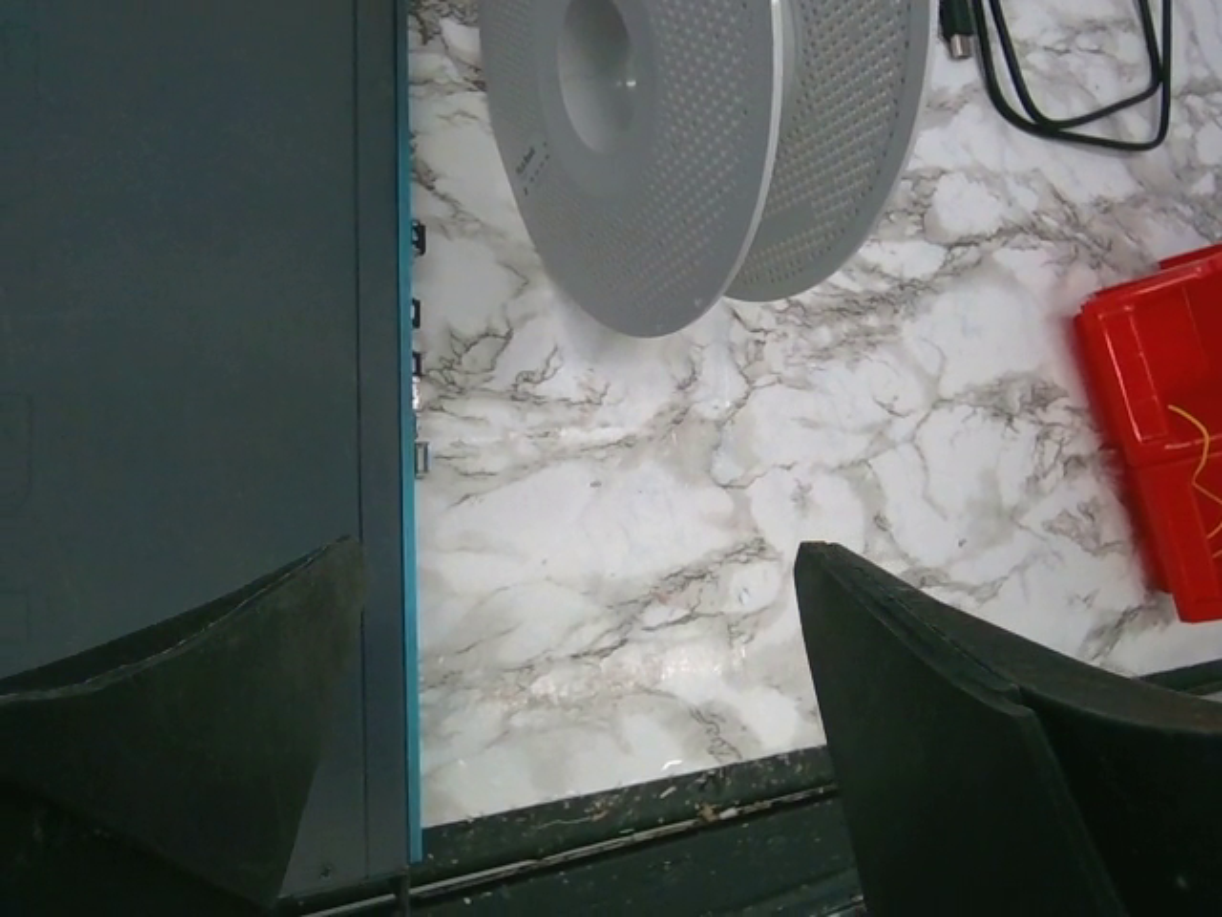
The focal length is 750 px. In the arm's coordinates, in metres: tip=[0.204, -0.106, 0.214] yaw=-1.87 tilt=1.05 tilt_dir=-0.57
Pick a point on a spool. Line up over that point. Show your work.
Spool: at (701, 151)
Going straight down, the gripper lands at: (410, 557)
Gap right in the image ≈ 0.061 m
Gap up in the image ≈ 0.129 m
Image right, in the arm's axes = (cos(yaw), sin(yaw)) = (cos(-1.87), sin(-1.87)) = (-0.295, -0.956)
Image up, in the arm's axes = (-sin(yaw), cos(yaw)) = (0.956, -0.295)
Move = gap right × image right + gap up × image up = 0.061 × (-0.295, -0.956) + 0.129 × (0.956, -0.295) = (0.105, -0.096) m
Target = tip + move = (0.204, -0.106) + (0.105, -0.096) = (0.309, -0.202) m
Distance to move = √(0.105² + (-0.096)²) = 0.142 m
Lined up to begin with (within 0.02 m)? 0.142 ≥ 0.02, so no
